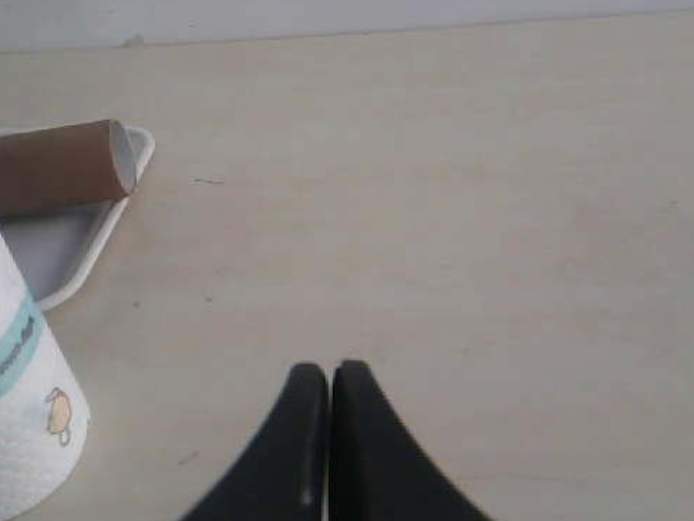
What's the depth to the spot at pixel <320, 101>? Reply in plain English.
I'd say 539 millimeters.

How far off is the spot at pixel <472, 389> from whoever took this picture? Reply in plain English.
The camera is 316 millimeters from the spot at pixel <472, 389>.

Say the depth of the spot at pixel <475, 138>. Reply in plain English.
It's 478 millimeters away.

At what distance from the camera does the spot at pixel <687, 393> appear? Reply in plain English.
About 306 millimeters from the camera.

